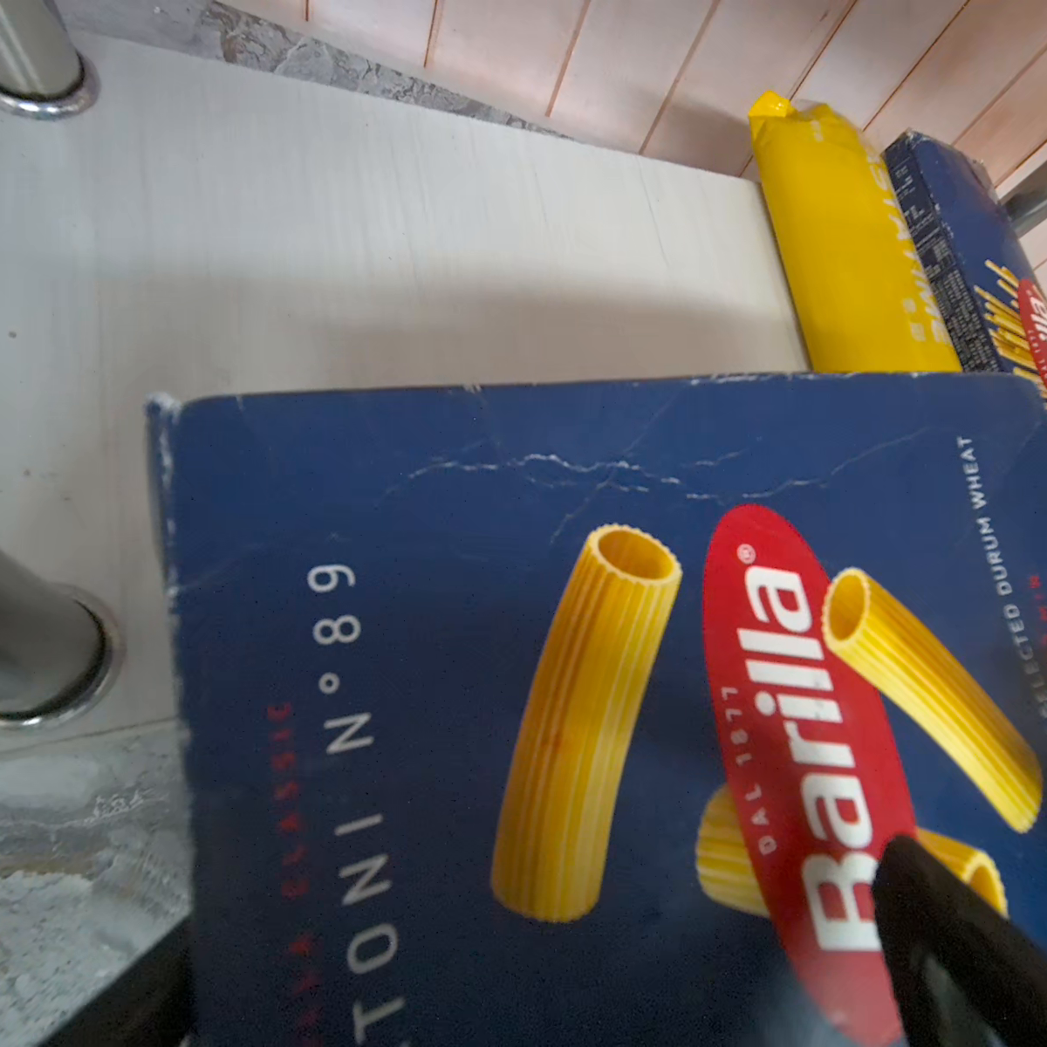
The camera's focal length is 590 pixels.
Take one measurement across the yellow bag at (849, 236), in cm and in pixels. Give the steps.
True span: about 6.6 cm
Opposite edges: (783, 261), (903, 216)
Span in the image = sqrt((903 - 783)^2 + (261 - 216)^2) = 128 px
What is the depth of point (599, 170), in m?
0.256
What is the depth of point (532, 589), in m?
0.096
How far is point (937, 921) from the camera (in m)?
0.077
